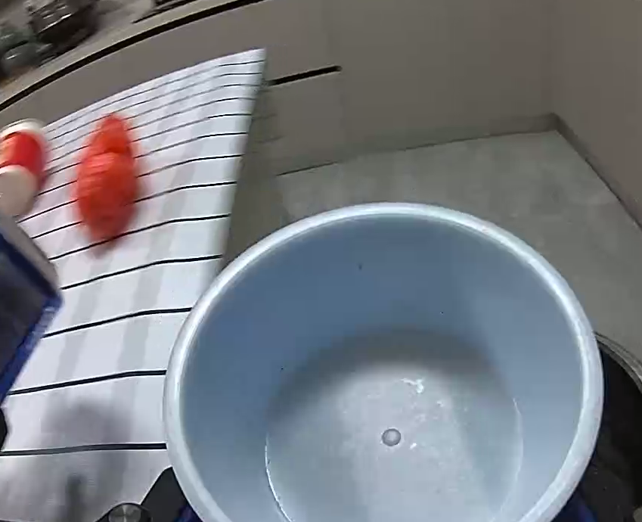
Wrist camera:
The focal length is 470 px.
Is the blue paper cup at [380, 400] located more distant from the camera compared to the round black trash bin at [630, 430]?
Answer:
Nope
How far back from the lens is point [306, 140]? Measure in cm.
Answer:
180
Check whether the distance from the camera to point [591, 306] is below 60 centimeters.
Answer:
Nope
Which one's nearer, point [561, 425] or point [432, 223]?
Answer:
point [561, 425]
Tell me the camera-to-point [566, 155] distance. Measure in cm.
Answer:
162
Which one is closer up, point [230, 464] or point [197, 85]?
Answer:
point [230, 464]
